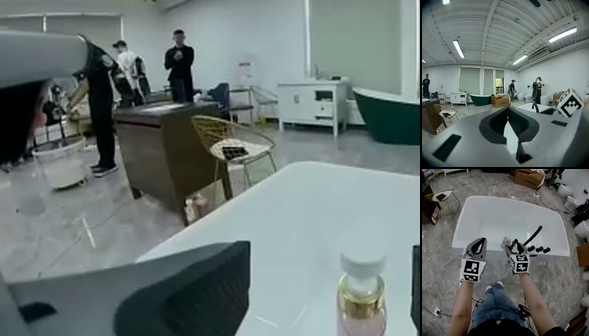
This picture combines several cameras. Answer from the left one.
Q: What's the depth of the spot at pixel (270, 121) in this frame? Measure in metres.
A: The camera is 4.187 m from the spot at pixel (270, 121).
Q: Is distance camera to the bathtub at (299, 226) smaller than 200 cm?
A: Yep
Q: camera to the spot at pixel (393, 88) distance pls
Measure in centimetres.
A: It's about 251.8 cm away.
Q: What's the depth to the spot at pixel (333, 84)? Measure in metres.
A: It's about 2.721 m away.
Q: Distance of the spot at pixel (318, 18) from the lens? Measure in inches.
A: It's roughly 119.1 in from the lens.
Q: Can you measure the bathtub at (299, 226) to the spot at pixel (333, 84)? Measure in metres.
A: They're about 2.630 m apart.
